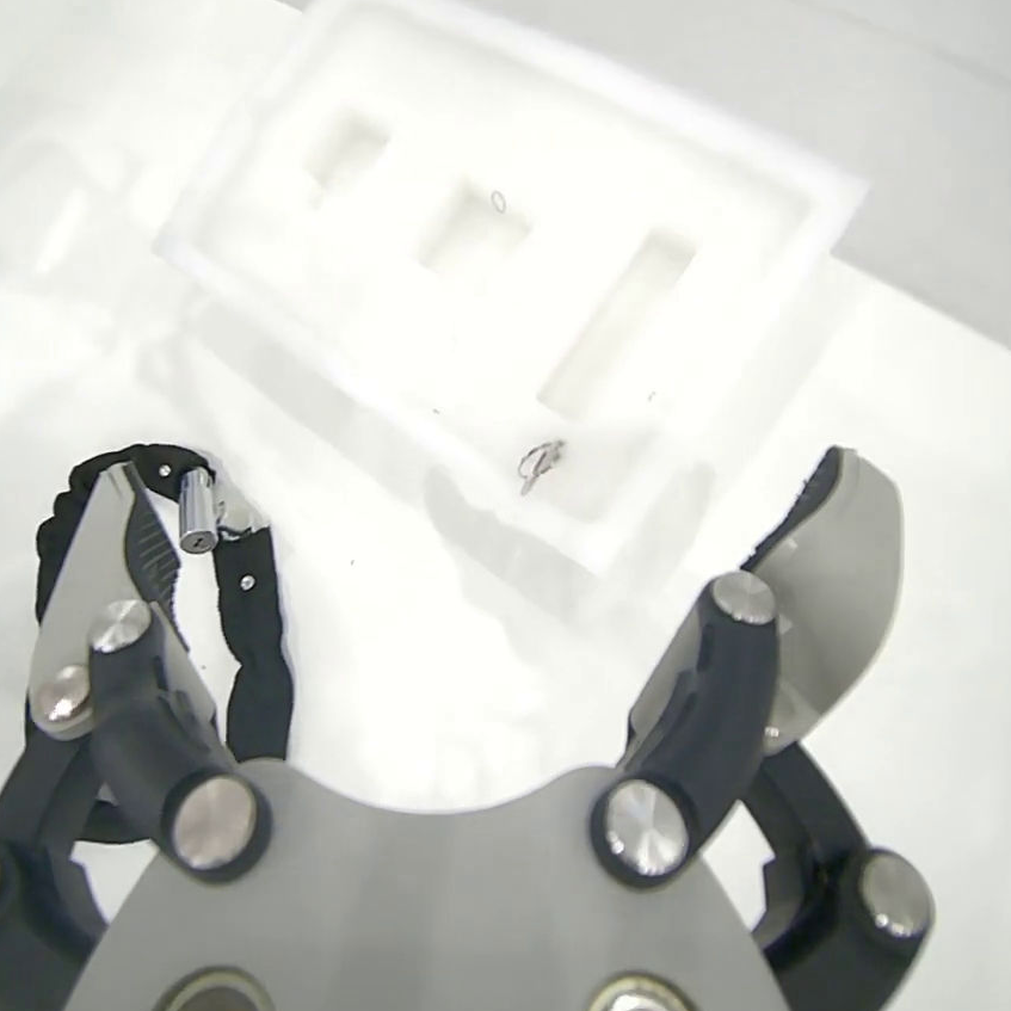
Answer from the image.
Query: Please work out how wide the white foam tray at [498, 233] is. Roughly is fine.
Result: Around 20 cm across.
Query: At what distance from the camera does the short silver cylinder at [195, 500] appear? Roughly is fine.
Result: Close to 30 cm.
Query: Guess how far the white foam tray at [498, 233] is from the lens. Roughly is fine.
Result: 29 cm.
